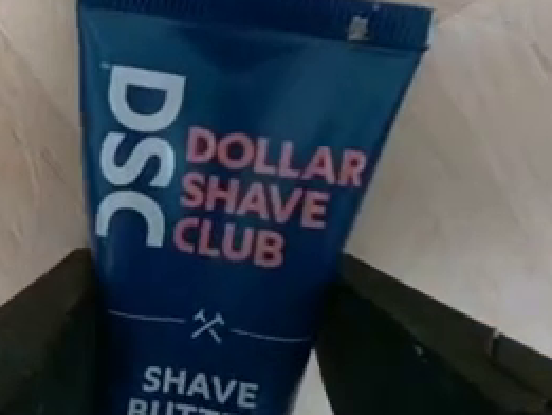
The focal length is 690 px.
Q1. Depth of the dark blue tube near (x=240, y=261) from the viewer?
(a) 225 mm (b) 92 mm (c) 144 mm (d) 353 mm
A1. b

Q2. Which is at a greater distance from the camera, point (x=324, y=5) or point (x=417, y=111)?
(a) point (x=417, y=111) (b) point (x=324, y=5)
A2. a

Q3. does point (x=502, y=301) sit further than 300 mm away from the lens
(a) No (b) Yes
A3. a

Q4. Estimate the true distance between point (x=417, y=111) and the dark blue tube near (x=240, y=261).
(a) 79 mm (b) 38 mm (c) 9 mm (d) 18 mm
A4. b

